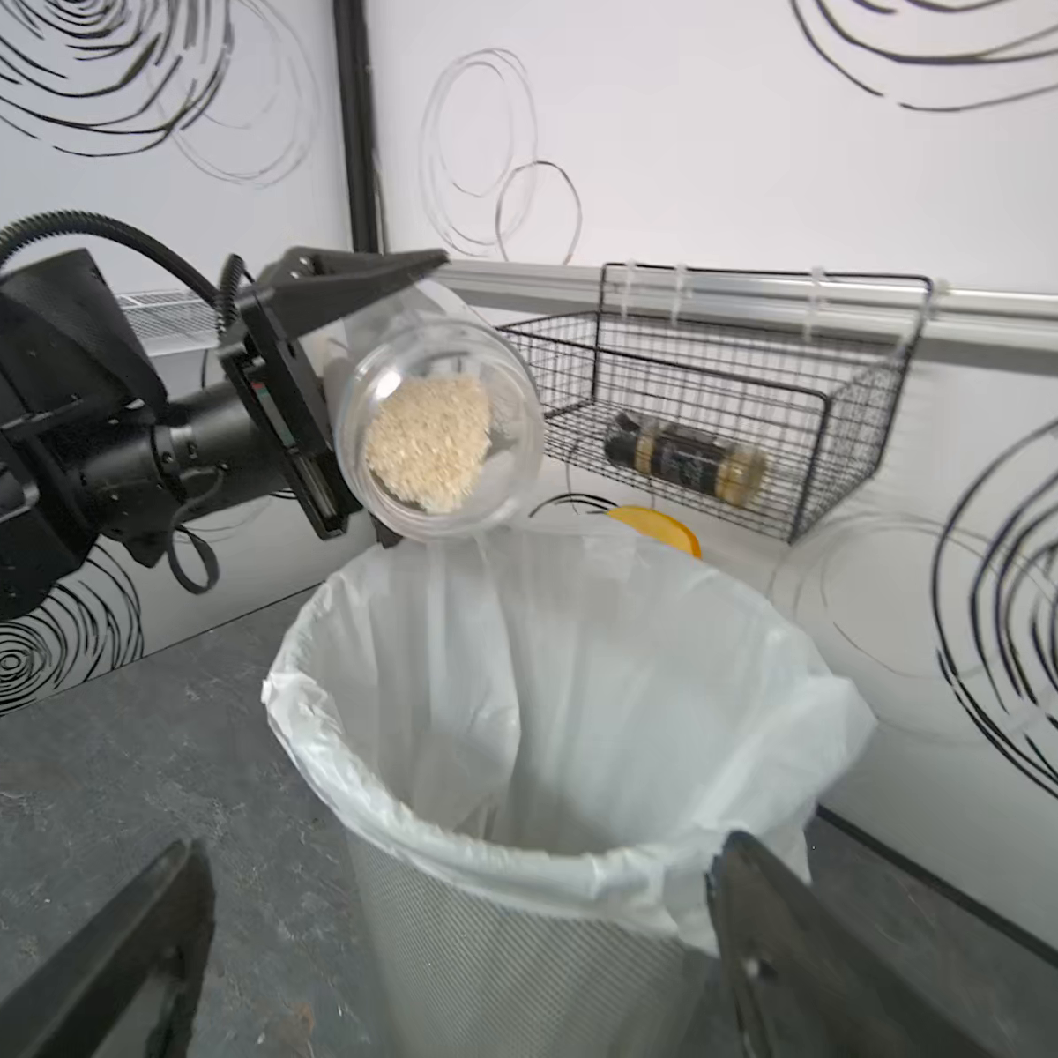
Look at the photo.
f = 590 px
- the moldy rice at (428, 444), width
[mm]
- Roughly 44 mm.
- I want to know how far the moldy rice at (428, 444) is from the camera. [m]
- Roughly 0.226 m.
